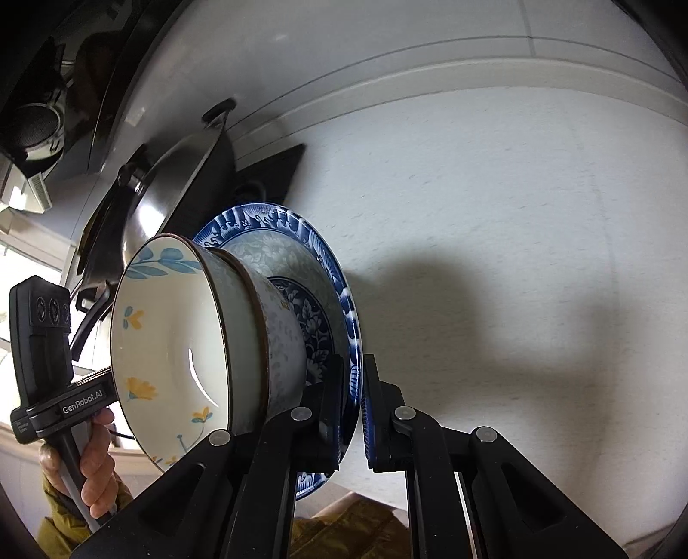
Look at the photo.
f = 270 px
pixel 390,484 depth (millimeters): 210
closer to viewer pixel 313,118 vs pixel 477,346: pixel 477,346
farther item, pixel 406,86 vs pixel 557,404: pixel 406,86
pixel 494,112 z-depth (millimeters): 273
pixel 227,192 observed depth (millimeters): 344
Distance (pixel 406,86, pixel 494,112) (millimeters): 146
